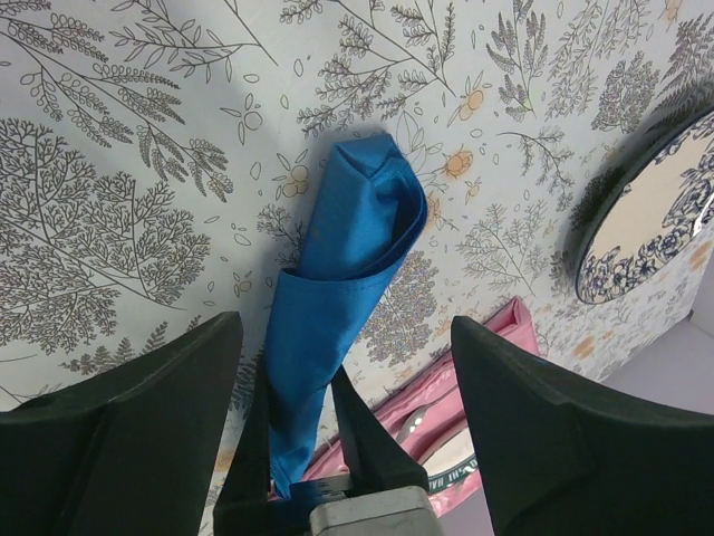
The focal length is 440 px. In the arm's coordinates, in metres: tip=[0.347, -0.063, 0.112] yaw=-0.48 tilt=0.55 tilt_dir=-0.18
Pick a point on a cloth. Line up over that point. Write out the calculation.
Cloth: pixel (368, 220)
Spot straight below the gripper: (248, 196)
Error right in the picture ≈ 0.046 m
Error up in the picture ≈ -0.008 m
Picture right, in the arm's axes = (cos(yaw), sin(yaw)) = (cos(-0.48), sin(-0.48)) = (0.887, -0.462)
Picture up, in the arm's axes = (-sin(yaw), cos(yaw)) = (0.462, 0.887)
Move = error right * picture right + error up * picture up = 0.046 * (0.887, -0.462) + (-0.008) * (0.462, 0.887) = (0.037, -0.028) m
New position = tip + move = (0.347, -0.063) + (0.037, -0.028) = (0.384, -0.091) m
Length of the move = sqrt(0.037^2 + (-0.028)^2) = 0.046 m
Lined up to begin with (within 0.02 m)? 0.046 >= 0.02, so no
